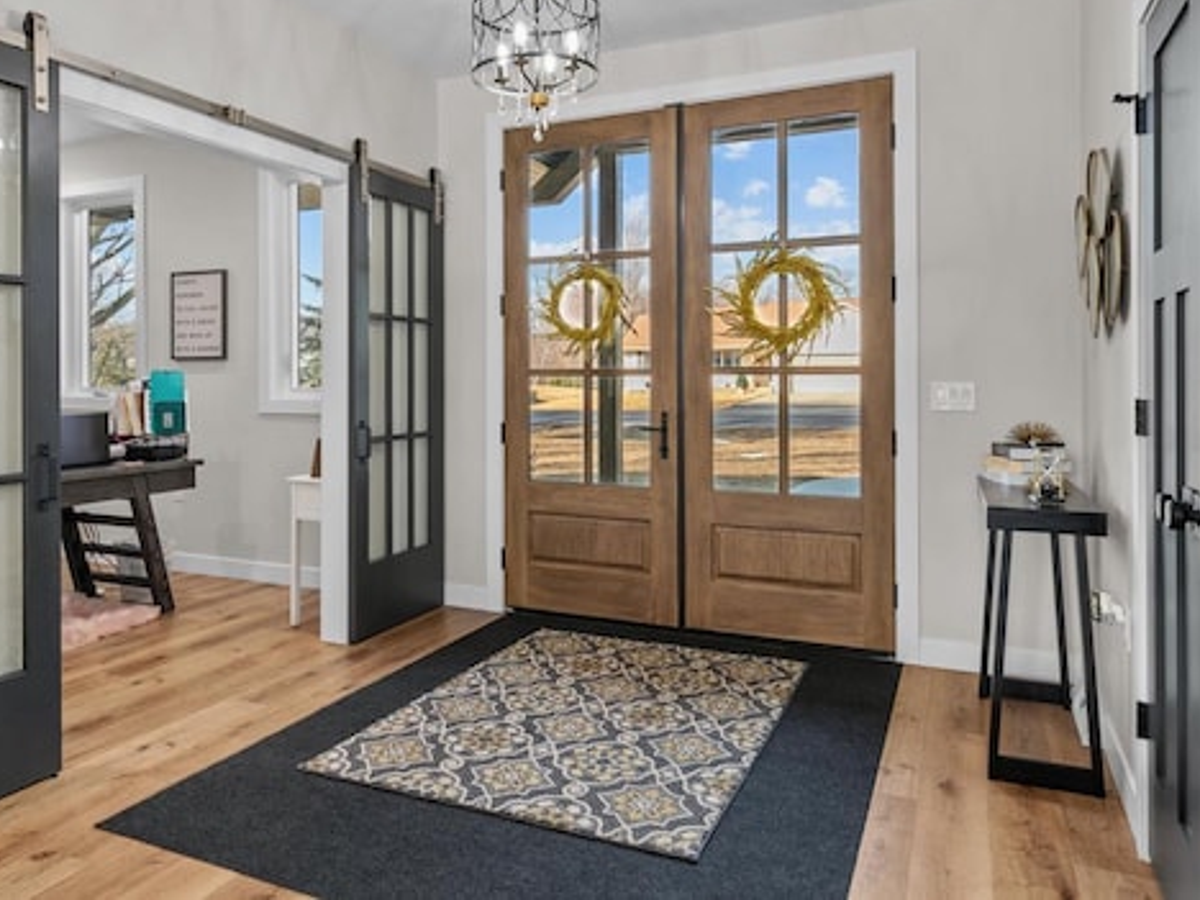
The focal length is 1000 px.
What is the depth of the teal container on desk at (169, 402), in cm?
524.0
